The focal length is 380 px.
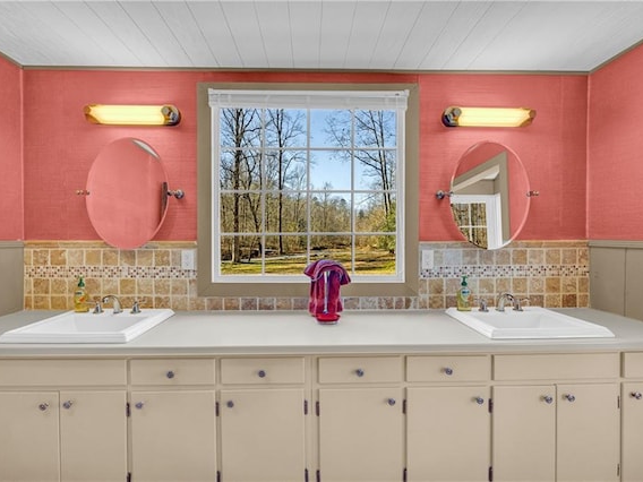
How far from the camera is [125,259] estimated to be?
240cm

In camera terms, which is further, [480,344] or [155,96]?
[155,96]

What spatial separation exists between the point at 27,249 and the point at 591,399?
3.27 metres

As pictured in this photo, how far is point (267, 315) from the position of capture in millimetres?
2325

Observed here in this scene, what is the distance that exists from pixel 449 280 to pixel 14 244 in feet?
8.93

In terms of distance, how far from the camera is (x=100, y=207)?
237 cm

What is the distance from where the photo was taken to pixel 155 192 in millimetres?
2384

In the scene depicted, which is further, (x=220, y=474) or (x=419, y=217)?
(x=419, y=217)

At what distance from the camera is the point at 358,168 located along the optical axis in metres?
2.53

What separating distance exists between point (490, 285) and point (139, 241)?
7.37 feet

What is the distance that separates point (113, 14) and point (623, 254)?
3.02 meters

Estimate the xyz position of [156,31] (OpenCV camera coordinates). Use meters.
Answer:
(-0.85, -1.08, 1.96)

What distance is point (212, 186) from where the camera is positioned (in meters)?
2.39

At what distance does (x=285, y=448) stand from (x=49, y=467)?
1092 millimetres

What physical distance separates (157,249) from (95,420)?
102 centimetres

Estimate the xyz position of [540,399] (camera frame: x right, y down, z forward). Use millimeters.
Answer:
(1033, 750, 1787)

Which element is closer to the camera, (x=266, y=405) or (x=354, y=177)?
(x=266, y=405)

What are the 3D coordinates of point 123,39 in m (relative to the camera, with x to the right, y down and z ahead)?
(-1.06, -1.08, 2.04)

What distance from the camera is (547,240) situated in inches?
97.5

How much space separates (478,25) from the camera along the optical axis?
6.26 ft

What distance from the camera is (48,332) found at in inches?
75.6
